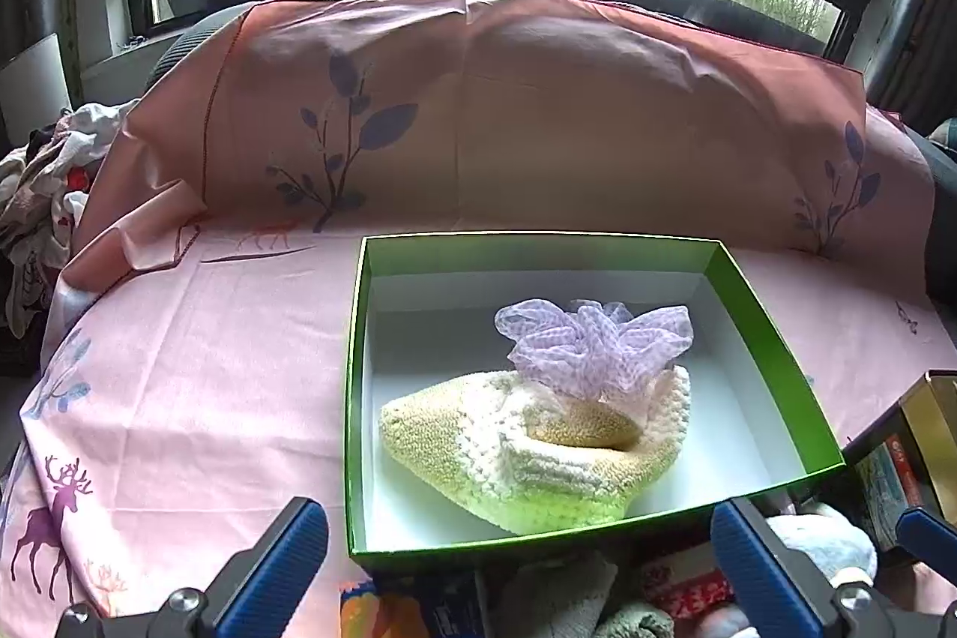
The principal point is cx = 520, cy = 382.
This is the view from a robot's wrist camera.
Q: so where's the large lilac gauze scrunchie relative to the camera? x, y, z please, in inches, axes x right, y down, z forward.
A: 1.5, -0.4, 9.4
